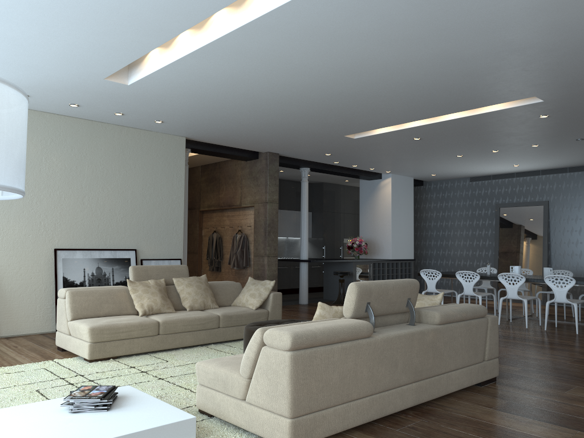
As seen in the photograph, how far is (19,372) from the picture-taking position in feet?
15.1

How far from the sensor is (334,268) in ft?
38.0

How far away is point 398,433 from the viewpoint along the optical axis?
10.6 ft

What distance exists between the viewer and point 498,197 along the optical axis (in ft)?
39.7

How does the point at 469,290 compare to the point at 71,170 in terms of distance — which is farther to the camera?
the point at 469,290

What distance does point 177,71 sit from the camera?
17.2 ft

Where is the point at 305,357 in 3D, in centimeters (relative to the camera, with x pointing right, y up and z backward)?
(8, -81, -294)

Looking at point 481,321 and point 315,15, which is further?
point 481,321

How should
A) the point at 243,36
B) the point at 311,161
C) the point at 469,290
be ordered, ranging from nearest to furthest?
the point at 243,36 → the point at 469,290 → the point at 311,161

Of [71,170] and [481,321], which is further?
[71,170]

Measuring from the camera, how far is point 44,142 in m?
6.87

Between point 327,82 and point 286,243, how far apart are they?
865 cm

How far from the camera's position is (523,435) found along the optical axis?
323cm

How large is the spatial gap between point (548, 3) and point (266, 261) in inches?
261

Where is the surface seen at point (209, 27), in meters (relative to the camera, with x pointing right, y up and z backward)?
(-0.74, 1.71, -4.51)

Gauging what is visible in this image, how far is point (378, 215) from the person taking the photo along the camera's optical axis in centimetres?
1240

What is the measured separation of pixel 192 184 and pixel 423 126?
5.87 meters

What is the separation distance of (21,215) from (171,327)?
274 cm

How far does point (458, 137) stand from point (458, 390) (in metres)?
4.96

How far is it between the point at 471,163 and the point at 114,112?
7.29 m

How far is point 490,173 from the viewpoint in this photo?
470 inches

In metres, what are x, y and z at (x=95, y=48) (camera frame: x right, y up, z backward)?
(-1.81, 1.57, -4.67)

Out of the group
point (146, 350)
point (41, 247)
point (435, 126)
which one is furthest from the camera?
point (435, 126)
